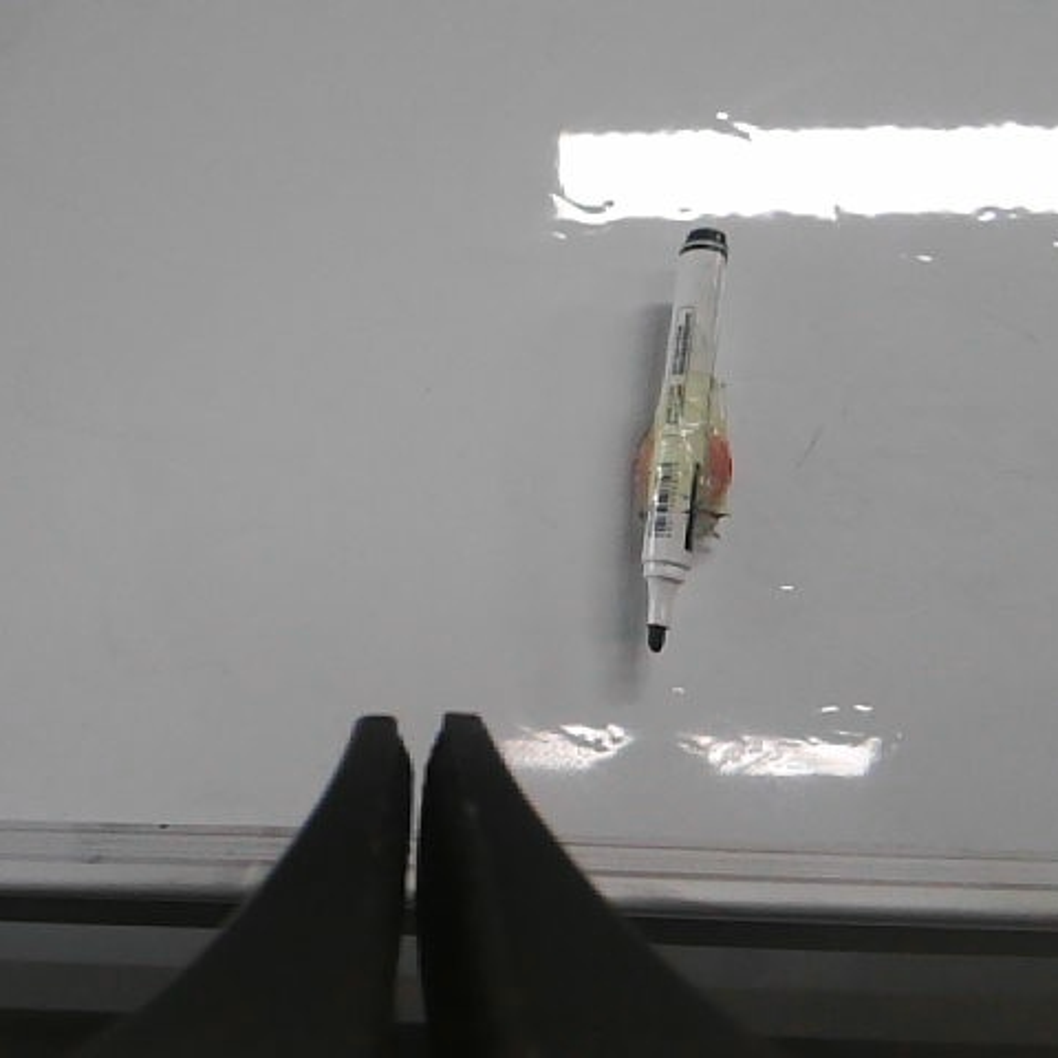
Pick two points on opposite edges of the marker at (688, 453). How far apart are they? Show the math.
Physical size ≈ 11.6 cm
Edge pixels: (680, 586), (703, 230)
Size in the image = √((703 - 680)² + (586 - 230)²) = 357 px
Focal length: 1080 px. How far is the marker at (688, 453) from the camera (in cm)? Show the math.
Distance = focal length · physical size / size in the image = 1080 · 11.6 / 357 = 35.1 cm
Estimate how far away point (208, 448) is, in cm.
36.4
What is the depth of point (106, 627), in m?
0.35
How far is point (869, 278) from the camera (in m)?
0.38
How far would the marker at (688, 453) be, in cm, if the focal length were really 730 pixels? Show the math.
Distance = focal length · physical size / size in the image = 730 · 11.6 / 357 = 23.7 cm
